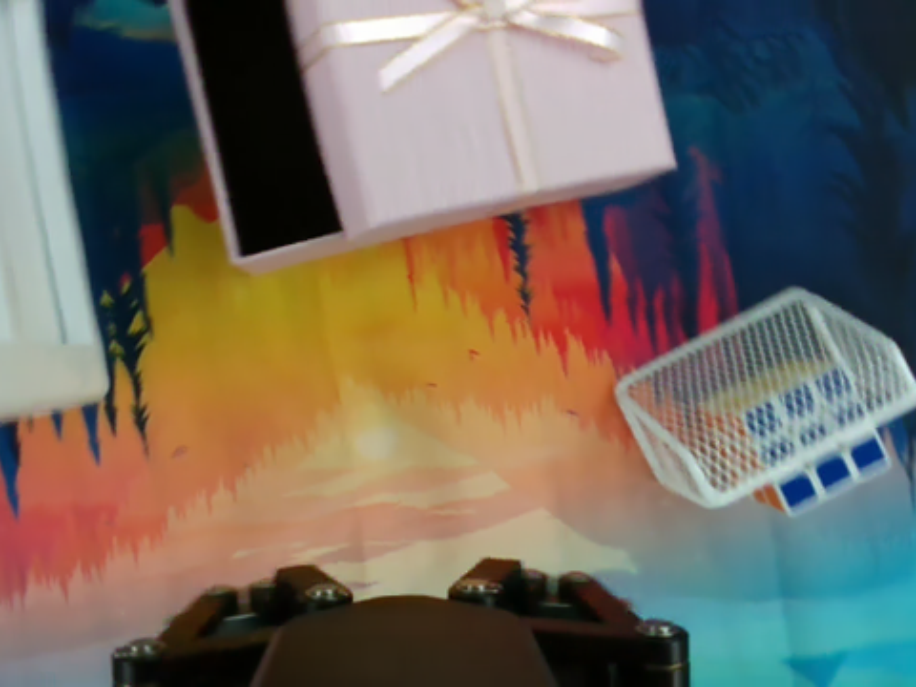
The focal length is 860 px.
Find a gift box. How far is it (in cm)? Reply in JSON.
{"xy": [409, 117], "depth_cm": 35.1}
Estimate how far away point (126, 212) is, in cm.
43.7
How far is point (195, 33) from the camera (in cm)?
37.7
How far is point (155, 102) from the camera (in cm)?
43.7
